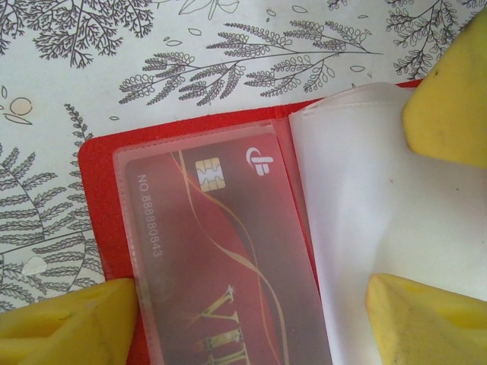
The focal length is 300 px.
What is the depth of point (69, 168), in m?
0.105
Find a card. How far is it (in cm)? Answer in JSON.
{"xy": [229, 296], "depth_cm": 9.6}
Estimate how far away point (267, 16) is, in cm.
12.8
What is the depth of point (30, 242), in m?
0.098
